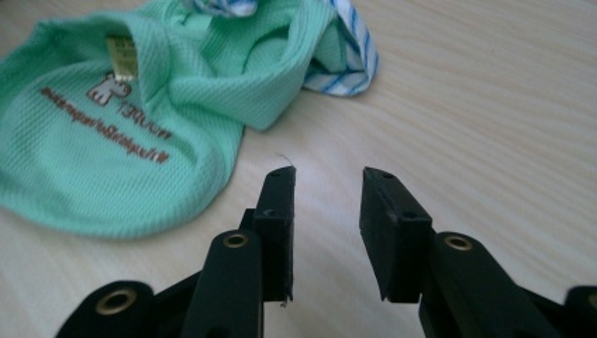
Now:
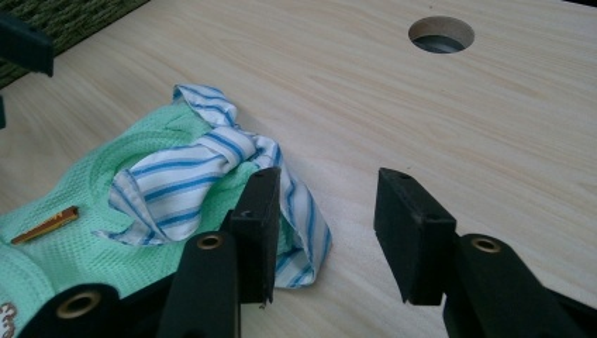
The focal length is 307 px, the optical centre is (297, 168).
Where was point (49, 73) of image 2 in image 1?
moved
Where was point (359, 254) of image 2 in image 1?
[453, 106]
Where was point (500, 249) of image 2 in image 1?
on the gripper
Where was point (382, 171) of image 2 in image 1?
on the gripper
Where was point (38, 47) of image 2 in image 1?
moved
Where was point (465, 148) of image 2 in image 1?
[540, 39]
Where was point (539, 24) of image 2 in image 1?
out of view
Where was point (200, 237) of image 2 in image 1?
on the gripper
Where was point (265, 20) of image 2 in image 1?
out of view
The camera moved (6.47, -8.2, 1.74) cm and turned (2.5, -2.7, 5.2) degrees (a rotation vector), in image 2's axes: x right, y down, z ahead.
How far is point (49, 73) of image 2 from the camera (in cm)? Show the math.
Match in image 1: it moved, so can't triangulate
Depth by eye ≈ 17.0 cm
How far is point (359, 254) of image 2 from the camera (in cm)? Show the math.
Match in image 1: (453, 106)
Lens distortion: small
Without the rotation = (453, 106) rotated by (-2.5, 2.7, -5.2) degrees = (464, 104)
Shift in y = 104 − 254 = -150 px
Pixels from centre = 104 − 168 = -64 px
Depth = (focal length × move down − pixels from centre × move ahead) / shift = (307 × (-8.2) − (-64) × 1.74) / (-150) = (-2517.4 − (-111.36)) / (-150) = -2406.04 / (-150) = 16.0 cm
